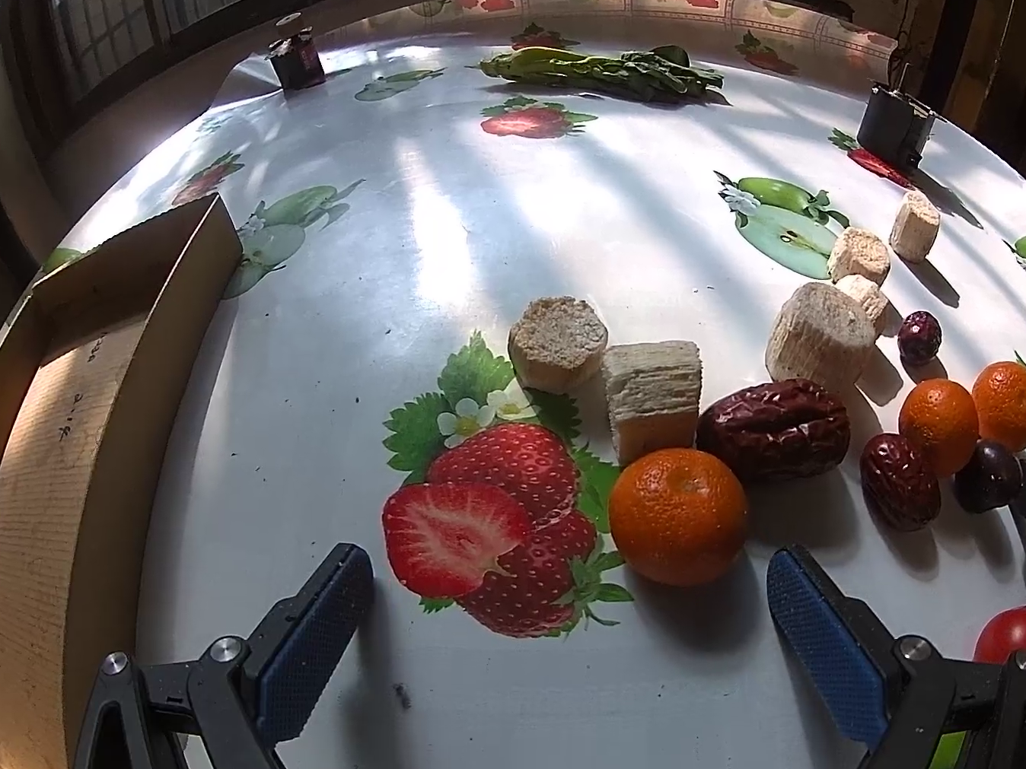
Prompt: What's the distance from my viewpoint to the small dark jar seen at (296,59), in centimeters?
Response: 35.4cm

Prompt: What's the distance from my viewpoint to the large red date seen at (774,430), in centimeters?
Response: 10.9cm

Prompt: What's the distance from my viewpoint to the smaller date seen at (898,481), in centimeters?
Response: 10.8cm

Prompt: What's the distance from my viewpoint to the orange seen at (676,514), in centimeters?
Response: 9.4cm

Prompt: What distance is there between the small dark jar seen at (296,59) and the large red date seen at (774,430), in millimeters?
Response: 602mm

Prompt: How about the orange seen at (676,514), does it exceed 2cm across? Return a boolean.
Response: true

